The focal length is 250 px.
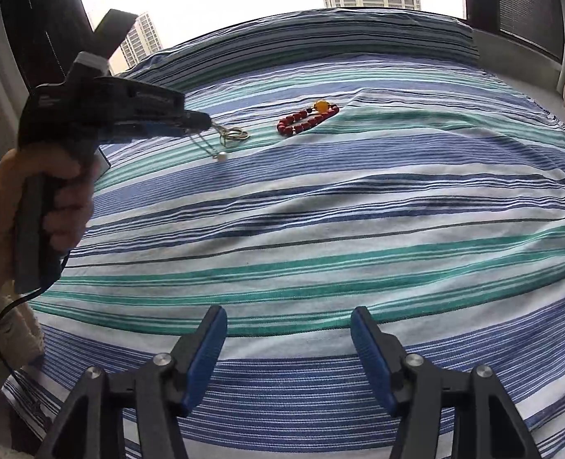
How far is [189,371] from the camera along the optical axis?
0.07 m

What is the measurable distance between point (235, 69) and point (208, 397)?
648mm

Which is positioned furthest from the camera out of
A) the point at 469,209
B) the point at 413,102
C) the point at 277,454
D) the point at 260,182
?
the point at 413,102

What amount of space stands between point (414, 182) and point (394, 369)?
15.5 centimetres

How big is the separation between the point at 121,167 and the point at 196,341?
1.195ft

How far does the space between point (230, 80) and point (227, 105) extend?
0.18 metres

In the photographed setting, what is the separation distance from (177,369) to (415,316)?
11.5 cm

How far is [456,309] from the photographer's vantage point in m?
0.11

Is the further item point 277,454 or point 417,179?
point 417,179

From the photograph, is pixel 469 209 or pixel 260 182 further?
pixel 260 182

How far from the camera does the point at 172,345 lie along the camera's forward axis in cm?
13.5

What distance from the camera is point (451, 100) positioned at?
267 millimetres

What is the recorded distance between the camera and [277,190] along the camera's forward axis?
0.669 feet

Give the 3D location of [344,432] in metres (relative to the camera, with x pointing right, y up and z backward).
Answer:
(0.028, -0.094, -0.087)

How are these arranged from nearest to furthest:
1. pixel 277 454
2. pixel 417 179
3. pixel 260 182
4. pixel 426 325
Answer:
pixel 277 454 < pixel 426 325 < pixel 417 179 < pixel 260 182

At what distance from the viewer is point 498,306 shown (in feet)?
0.34

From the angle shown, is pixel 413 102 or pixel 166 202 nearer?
pixel 166 202

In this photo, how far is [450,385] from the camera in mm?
58

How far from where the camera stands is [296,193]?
0.651ft

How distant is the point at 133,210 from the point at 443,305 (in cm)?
28.8

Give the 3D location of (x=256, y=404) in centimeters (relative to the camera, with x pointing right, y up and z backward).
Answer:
(-1.3, -8.8, -10.5)

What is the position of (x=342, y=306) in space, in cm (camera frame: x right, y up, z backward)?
(3.3, -4.2, -13.1)

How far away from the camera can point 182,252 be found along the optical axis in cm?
18.4
